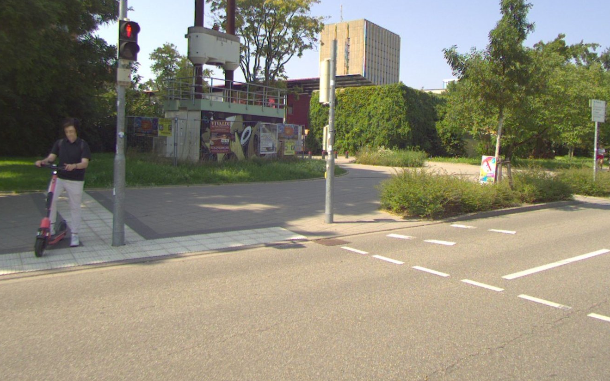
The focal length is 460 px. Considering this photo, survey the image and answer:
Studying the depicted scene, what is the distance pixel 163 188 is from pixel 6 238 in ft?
18.3

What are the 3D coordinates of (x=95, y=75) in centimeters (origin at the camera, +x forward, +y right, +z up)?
(1509, -708, 373)

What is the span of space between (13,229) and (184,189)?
522 cm

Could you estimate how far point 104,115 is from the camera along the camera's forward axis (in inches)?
918

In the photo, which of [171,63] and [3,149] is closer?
[3,149]

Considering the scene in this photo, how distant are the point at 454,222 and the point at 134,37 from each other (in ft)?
23.1

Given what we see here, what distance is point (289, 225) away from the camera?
8594mm

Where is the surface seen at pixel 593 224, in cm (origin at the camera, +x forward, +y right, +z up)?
(982, 599, -66)

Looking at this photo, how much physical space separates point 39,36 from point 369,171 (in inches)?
534

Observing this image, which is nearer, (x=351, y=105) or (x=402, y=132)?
(x=402, y=132)

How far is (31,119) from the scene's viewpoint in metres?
19.1

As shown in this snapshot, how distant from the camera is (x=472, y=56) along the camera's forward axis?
1279cm

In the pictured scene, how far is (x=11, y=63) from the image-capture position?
1129 centimetres

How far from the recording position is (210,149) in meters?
16.8

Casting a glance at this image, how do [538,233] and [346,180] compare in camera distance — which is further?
[346,180]

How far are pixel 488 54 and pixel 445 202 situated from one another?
4.67m

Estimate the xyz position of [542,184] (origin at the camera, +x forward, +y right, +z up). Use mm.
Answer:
(13258, 6720, 185)

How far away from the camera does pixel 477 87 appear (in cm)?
1328

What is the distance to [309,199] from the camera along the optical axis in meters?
11.8

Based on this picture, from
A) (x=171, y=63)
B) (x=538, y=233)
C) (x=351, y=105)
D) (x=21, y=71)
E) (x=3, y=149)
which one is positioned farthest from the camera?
(x=171, y=63)

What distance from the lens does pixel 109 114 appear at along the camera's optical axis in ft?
82.4

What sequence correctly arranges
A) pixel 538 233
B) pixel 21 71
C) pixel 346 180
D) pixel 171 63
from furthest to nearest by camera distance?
pixel 171 63 > pixel 346 180 > pixel 21 71 > pixel 538 233

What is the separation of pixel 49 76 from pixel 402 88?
28.0 metres
